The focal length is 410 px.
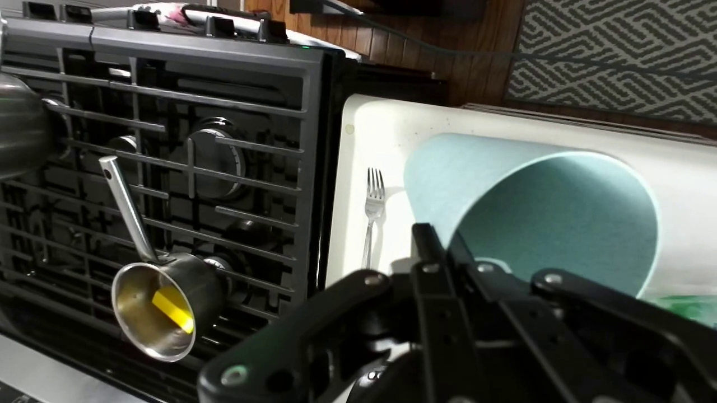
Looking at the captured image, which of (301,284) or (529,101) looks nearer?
(301,284)

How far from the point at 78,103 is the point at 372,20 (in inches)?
39.64

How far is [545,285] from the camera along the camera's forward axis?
0.389ft

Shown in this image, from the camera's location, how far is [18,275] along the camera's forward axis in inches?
34.99

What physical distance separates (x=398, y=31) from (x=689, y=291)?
1204 mm

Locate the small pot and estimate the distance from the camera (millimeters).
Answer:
[201,282], 600 millimeters

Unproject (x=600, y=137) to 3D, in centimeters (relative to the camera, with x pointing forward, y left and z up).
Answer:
(43.4, -25.3, 7.0)

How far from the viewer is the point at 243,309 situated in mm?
659

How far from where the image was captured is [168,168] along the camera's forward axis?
652 millimetres

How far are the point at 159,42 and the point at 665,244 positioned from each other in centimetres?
67.8

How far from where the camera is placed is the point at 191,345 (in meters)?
0.565

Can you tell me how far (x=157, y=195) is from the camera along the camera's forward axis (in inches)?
25.97

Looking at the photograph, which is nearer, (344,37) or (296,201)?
(296,201)

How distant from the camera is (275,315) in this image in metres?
0.637

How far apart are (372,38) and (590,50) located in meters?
0.699

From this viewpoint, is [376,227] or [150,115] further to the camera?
[150,115]

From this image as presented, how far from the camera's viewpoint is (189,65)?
0.592 m

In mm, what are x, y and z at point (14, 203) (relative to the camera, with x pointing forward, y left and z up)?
(830, 700, 1)
